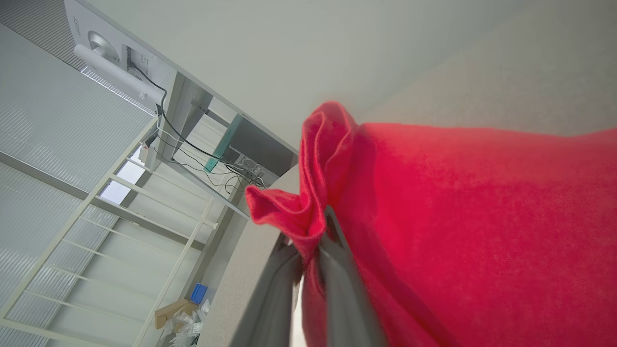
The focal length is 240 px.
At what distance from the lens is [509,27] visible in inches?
8.76

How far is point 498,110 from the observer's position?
0.582ft

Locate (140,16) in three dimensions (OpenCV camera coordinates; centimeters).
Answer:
(-45.4, -47.8, 61.7)

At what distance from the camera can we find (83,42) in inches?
36.51

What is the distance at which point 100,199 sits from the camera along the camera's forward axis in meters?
1.813

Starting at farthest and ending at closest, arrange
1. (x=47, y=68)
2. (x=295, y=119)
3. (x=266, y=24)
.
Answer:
(x=47, y=68) > (x=295, y=119) > (x=266, y=24)

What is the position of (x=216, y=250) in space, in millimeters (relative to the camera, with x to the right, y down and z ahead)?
(-858, 536, 2209)

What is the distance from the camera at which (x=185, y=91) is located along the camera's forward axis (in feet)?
2.923

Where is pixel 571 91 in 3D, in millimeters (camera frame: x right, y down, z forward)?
(164, -64, 138)

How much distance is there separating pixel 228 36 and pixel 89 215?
1954mm

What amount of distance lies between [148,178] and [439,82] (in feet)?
7.745

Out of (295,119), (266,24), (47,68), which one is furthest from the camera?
(47,68)

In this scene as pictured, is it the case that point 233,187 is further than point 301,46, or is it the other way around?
point 233,187

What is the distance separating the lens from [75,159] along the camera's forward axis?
5.675 feet

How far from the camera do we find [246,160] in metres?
1.472

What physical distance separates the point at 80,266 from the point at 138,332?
0.670 m

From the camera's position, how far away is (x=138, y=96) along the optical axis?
97.6 centimetres

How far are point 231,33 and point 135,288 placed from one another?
2.102m

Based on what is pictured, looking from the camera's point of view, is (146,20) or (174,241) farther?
(174,241)

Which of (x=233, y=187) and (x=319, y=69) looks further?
(x=233, y=187)

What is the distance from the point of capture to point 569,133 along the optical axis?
128 millimetres

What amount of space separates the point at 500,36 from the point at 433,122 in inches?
4.20

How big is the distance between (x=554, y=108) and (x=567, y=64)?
1.56 inches
